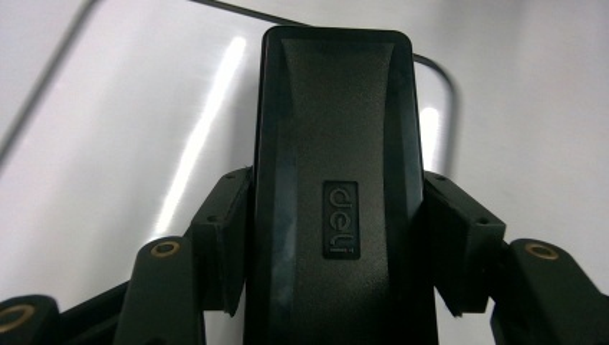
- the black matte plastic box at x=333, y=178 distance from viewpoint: 8.2 cm.
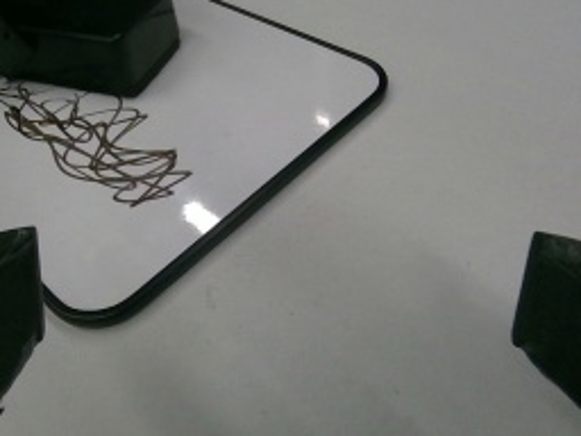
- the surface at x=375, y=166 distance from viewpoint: 18.5 cm.
